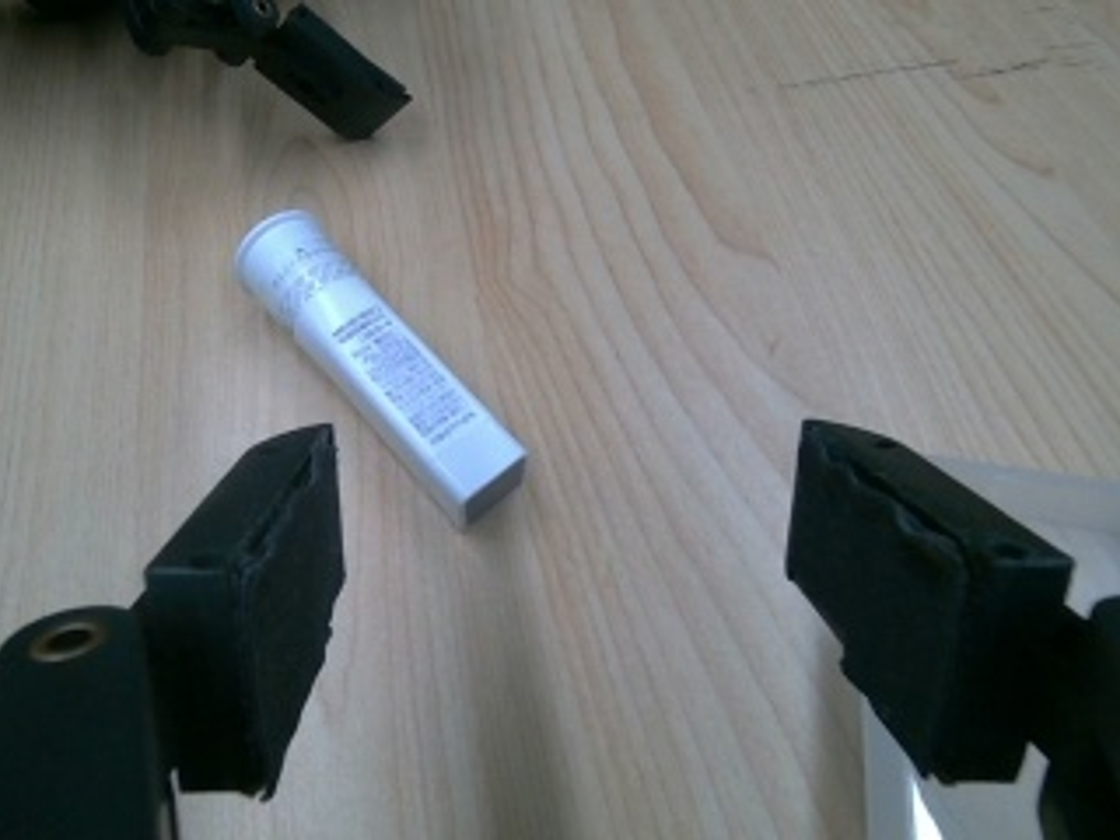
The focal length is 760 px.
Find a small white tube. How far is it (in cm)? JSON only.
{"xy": [379, 365], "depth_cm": 17.3}
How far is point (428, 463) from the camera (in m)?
0.164
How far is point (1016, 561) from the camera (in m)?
0.066
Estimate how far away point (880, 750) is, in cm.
15.4
